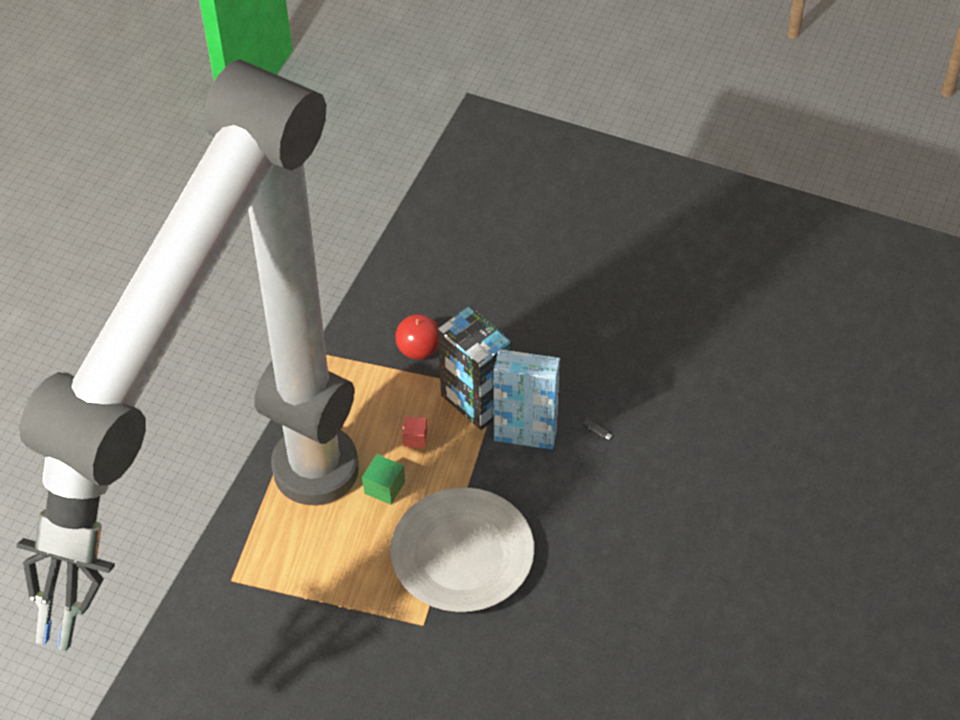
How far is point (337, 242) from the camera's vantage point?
148.19 inches

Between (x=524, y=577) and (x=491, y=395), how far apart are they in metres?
0.28

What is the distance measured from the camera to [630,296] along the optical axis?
2.80 metres

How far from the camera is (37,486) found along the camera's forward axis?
340.4cm

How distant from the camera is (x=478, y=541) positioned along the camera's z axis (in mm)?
2527

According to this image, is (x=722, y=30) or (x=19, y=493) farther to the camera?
(x=722, y=30)

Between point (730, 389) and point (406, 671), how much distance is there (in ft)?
2.19

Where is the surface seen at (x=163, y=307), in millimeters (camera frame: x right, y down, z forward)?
(-353, -59, 1984)

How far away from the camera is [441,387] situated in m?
2.67

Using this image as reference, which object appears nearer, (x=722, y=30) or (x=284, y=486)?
(x=284, y=486)

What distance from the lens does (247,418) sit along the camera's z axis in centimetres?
349.4

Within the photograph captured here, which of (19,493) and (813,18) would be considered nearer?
(19,493)

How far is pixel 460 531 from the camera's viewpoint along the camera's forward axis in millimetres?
2537

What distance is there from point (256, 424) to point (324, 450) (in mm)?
997

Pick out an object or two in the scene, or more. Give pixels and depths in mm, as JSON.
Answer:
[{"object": "plug", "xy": [596, 429], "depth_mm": 2639}, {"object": "cube", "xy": [383, 479], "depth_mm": 2543}]

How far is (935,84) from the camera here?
402.7cm

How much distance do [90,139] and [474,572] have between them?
6.117 ft

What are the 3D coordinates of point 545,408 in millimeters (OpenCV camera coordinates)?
(94, 69, 2546)
